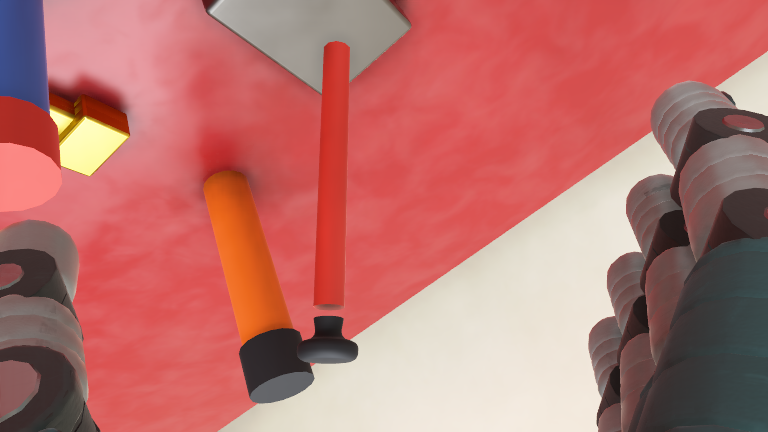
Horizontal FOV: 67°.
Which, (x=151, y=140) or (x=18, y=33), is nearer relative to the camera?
(x=18, y=33)

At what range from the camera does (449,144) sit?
0.475 meters

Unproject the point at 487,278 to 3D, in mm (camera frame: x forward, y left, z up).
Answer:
(830, -149, -90)

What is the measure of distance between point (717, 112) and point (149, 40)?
0.284 metres

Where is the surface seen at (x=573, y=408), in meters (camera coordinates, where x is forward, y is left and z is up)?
(0.713, -0.234, -0.238)

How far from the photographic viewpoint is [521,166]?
54.2 centimetres

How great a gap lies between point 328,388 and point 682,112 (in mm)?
880

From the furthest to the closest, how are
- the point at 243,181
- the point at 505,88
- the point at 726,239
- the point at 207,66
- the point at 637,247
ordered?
the point at 637,247 → the point at 505,88 → the point at 243,181 → the point at 207,66 → the point at 726,239

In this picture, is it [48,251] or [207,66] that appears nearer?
[48,251]

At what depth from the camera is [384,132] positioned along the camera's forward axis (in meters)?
0.434

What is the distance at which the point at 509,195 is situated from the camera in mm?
576

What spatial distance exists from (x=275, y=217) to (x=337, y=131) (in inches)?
8.12

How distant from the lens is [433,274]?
653mm

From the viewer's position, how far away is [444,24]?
0.373 m

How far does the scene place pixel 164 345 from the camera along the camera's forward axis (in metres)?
0.561

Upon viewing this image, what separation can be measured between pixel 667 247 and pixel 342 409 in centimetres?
85.0

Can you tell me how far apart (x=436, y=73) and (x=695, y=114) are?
0.304 metres

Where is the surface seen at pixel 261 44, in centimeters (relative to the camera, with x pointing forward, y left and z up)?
(31.4, 6.7, 9.3)

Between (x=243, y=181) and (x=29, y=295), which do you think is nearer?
(x=29, y=295)

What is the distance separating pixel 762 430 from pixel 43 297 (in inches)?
4.67

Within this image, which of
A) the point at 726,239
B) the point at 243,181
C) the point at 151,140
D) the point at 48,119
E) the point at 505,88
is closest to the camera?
the point at 726,239

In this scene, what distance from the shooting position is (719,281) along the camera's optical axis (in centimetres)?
6.8

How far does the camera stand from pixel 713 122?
0.104m
